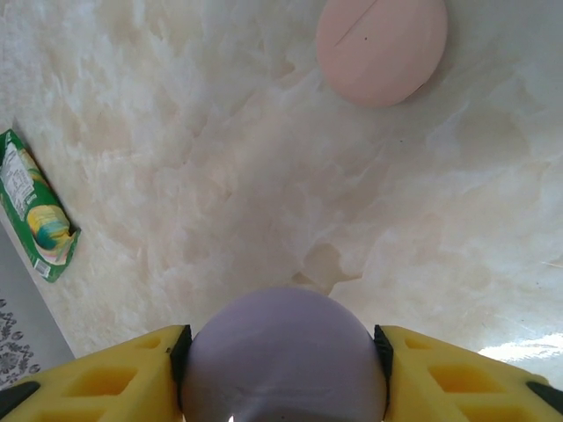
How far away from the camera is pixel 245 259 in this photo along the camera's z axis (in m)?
0.23

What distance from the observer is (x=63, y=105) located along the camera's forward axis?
31.7 cm

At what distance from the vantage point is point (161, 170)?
257 mm

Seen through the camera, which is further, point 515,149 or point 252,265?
point 252,265

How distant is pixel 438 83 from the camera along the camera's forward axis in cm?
13.4

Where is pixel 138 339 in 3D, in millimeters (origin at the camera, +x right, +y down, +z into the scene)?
(-34, 29, 81)

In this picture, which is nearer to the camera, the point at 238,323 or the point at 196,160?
the point at 238,323

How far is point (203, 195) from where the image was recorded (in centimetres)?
23.7

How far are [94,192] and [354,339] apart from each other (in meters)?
0.32

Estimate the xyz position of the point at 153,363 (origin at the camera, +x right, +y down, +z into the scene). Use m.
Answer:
(-0.026, 0.030, 0.070)

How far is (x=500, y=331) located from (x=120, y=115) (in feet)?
0.93

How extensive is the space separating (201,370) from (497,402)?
2.30 inches

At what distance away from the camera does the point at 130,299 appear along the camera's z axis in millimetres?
353

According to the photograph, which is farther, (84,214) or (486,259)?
(84,214)

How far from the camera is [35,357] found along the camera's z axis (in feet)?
1.80

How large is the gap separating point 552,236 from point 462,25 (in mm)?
84

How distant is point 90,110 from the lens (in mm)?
293

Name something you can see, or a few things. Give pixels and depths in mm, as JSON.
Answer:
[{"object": "round pale purple charging case", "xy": [284, 360], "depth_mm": 76}]
